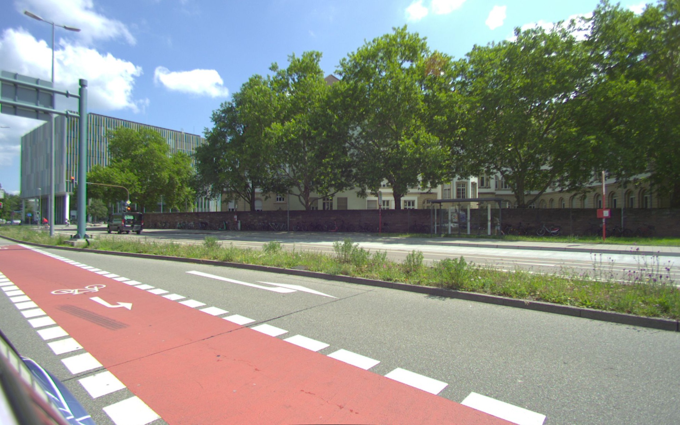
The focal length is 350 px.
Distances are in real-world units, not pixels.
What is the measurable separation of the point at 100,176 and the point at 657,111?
202 feet

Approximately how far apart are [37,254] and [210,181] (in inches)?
943

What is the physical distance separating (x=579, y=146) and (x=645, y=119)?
6.64 m

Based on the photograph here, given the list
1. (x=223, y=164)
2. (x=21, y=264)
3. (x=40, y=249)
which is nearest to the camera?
(x=21, y=264)

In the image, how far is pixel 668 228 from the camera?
27247mm

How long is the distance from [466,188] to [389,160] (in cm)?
3326

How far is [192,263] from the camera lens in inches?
419

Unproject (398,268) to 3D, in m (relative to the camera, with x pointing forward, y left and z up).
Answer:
(8.39, -1.53, -1.32)

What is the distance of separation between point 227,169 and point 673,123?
34.4m

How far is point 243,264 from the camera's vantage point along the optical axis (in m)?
9.51

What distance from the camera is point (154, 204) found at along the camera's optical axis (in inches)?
2219

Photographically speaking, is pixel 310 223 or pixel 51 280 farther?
pixel 310 223

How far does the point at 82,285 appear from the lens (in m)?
7.52

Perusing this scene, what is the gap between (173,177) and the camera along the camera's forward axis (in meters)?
54.3

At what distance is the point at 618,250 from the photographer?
15.1m

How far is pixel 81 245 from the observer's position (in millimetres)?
15232

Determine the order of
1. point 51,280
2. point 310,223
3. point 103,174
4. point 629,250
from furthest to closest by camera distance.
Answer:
point 103,174 > point 310,223 > point 629,250 > point 51,280

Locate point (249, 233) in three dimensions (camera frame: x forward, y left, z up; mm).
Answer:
(38309, 9235, -2292)

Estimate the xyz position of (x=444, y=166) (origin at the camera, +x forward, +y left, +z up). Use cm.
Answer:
(2829, -876, 348)

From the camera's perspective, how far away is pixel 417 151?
26561mm

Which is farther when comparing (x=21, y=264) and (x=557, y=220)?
(x=557, y=220)

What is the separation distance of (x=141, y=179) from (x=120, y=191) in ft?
10.6
